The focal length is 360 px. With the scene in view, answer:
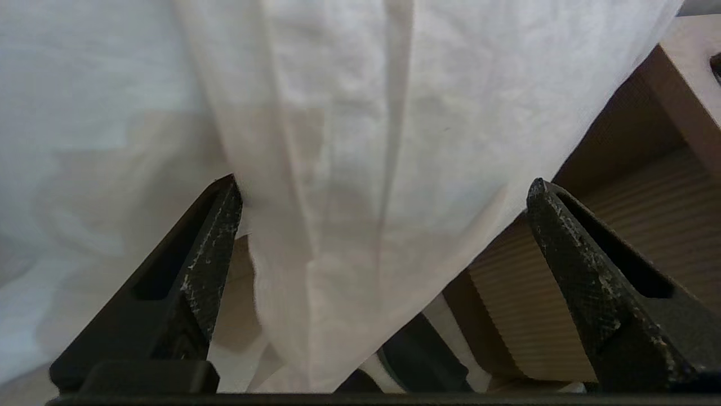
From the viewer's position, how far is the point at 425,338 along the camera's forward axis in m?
0.702

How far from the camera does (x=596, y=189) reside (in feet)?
1.622

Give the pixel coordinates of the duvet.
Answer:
(360, 140)

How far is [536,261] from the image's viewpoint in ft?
1.783
